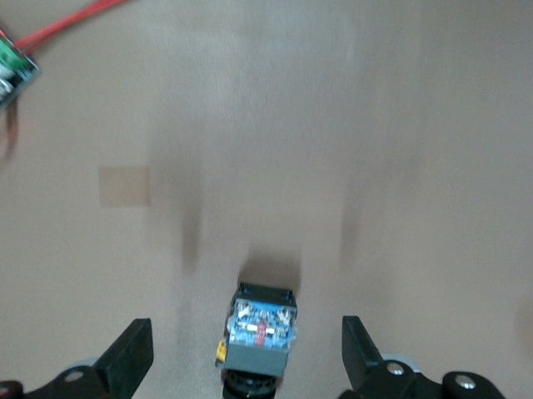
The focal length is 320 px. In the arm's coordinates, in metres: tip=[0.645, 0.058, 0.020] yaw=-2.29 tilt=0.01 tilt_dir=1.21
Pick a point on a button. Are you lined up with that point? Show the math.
Button: pixel (259, 333)
Going straight down, the gripper lands at: (249, 321)
Offset right in the picture ≈ 0.005 m
Offset up in the picture ≈ -0.006 m
Picture right, in the arm's axes = (cos(yaw), sin(yaw)) = (cos(-2.29), sin(-2.29)) = (-0.659, -0.752)
Picture up, in the arm's axes = (-sin(yaw), cos(yaw)) = (0.752, -0.659)
Move = offset right × picture right + offset up × picture up = 0.005 × (-0.659, -0.752) + (-0.006) × (0.752, -0.659) = (-0.008, 0.000) m
Target = tip + move = (0.645, 0.058) + (-0.008, 0.000) = (0.637, 0.058) m
Length of the move = √((-0.008)² + 0.000²) = 0.008 m
Lined up (within 0.02 m)? 0.008 < 0.02, so yes
